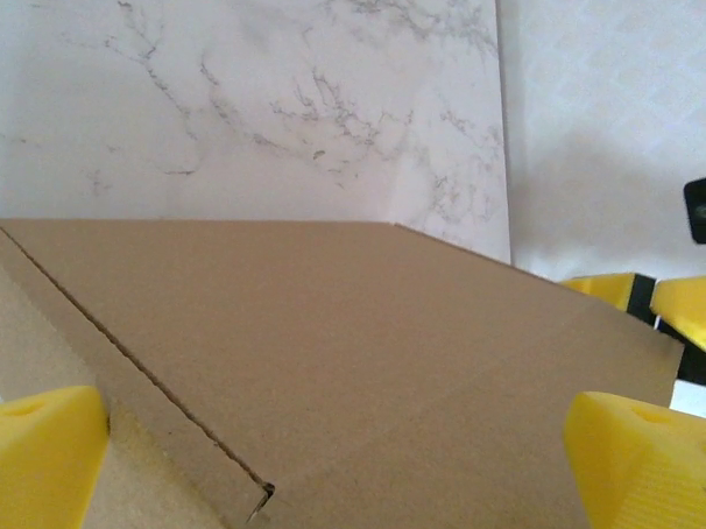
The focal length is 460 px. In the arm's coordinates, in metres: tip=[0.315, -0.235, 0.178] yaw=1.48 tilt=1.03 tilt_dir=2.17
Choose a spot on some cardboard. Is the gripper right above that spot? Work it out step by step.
Cardboard: pixel (339, 387)
Going straight down, the gripper lands at: (320, 410)
Error right in the picture ≈ 0.013 m
Error up in the picture ≈ 0.003 m
Picture right, in the arm's axes = (cos(yaw), sin(yaw)) = (cos(1.48), sin(1.48)) = (0.091, 0.996)
Picture up, in the arm's axes = (-sin(yaw), cos(yaw)) = (-0.996, 0.091)
Move = error right × picture right + error up × picture up = 0.013 × (0.091, 0.996) + 0.003 × (-0.996, 0.091) = (-0.002, 0.013) m
Target = tip + move = (0.315, -0.235) + (-0.002, 0.013) = (0.313, -0.222) m
Distance to move = √((-0.002)² + 0.013²) = 0.013 m
Lined up (within 0.02 m)? 0.013 < 0.02, so yes
